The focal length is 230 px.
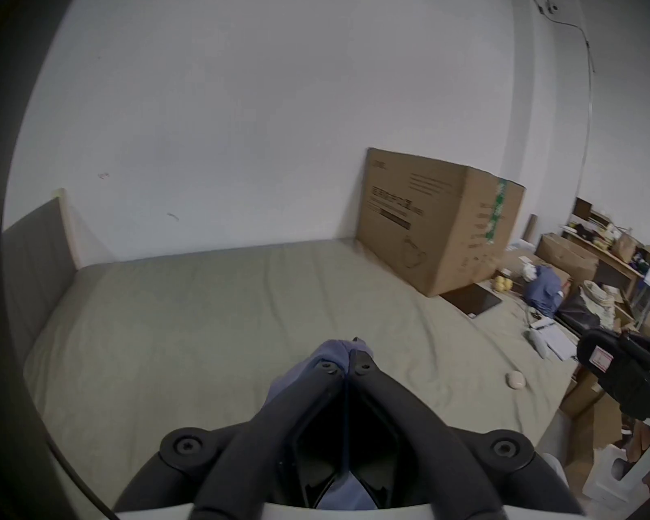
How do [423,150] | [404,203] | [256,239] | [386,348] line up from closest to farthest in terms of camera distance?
[386,348]
[404,203]
[256,239]
[423,150]

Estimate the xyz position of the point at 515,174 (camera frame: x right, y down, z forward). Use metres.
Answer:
(1.684, -0.766, 1.476)

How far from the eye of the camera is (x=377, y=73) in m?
0.864

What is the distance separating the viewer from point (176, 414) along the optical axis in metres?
0.339

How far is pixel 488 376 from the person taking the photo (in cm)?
46.7

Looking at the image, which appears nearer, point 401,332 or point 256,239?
point 401,332

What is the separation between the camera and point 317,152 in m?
0.982

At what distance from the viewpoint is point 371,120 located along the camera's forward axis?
988mm

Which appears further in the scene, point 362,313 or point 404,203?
point 404,203

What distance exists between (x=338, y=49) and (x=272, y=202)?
790 mm

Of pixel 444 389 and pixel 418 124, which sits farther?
pixel 418 124

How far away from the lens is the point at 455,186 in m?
0.638

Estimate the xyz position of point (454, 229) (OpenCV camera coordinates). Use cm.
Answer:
(42.6, -9.9, 67.7)

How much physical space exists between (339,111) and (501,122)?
4.952 feet

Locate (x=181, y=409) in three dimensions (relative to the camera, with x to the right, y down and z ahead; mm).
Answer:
(-303, 306, 353)

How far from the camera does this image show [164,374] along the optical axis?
0.416 meters

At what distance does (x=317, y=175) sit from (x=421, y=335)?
0.820 metres

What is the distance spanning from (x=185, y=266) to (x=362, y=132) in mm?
1008

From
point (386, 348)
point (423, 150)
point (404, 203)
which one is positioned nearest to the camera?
point (386, 348)

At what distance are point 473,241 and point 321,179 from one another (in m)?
0.733

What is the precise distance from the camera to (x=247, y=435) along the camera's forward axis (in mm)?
53

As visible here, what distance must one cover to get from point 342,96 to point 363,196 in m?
0.519

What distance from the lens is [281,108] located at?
0.827 metres
